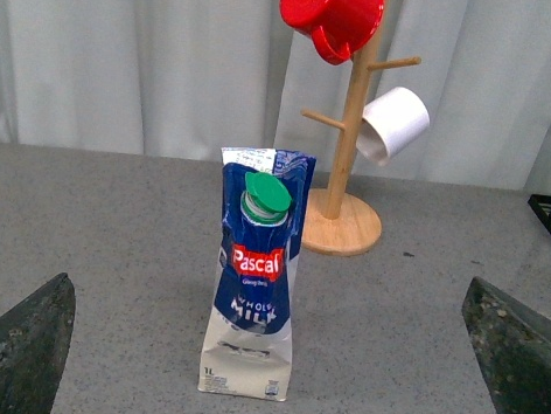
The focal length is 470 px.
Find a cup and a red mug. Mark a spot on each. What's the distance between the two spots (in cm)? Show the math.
Cup: pixel (395, 117), depth ≈ 51.6 cm
Red mug: pixel (330, 5), depth ≈ 39.6 cm
Difference across the image ≈ 12.3 cm
Depth difference = 51.6 − 39.6 = 12.0 cm
Straight-line distance = √(difference across the image² + depth difference²) = √(12.3² + 12.0²) = 17.2 cm
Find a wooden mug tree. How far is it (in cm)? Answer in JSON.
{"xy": [343, 227], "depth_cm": 58.4}
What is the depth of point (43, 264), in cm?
51.5
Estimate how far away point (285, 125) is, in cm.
67.1
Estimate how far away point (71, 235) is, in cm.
56.1
